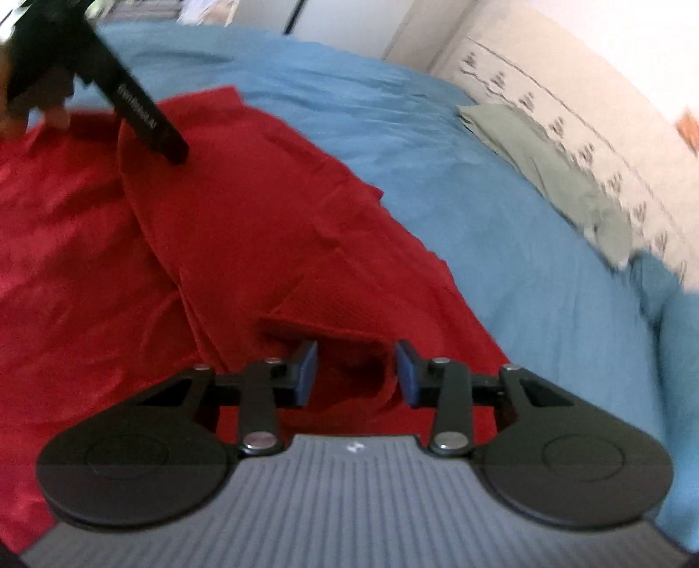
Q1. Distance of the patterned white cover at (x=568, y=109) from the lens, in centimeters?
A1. 89.6 centimeters.

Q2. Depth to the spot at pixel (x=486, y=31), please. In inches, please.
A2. 39.4 inches.

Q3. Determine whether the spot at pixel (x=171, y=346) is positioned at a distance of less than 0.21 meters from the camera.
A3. Yes.

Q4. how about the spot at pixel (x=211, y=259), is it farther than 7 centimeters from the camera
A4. Yes.

